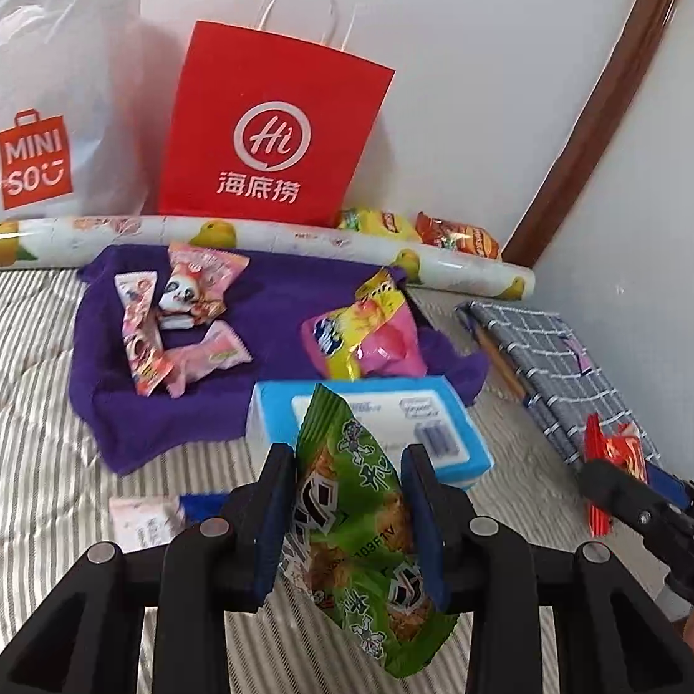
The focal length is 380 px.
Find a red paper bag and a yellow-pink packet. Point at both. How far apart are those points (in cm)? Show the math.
Red paper bag: at (273, 124), depth ≈ 35.5 cm
Yellow-pink packet: at (373, 336), depth ≈ 30.3 cm
Gap across the image ≈ 25.6 cm
Depth gap = 35.5 - 30.3 = 5.2 cm
Total distance = sqrt(gap across the image^2 + depth gap^2) = sqrt(25.6^2 + 5.2^2) = 26.1 cm
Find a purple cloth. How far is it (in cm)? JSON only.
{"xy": [267, 305], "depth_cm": 39.4}
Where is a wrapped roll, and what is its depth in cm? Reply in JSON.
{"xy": [242, 236], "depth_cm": 38.8}
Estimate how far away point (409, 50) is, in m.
0.410
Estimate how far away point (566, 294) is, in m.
0.687
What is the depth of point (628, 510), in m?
0.114
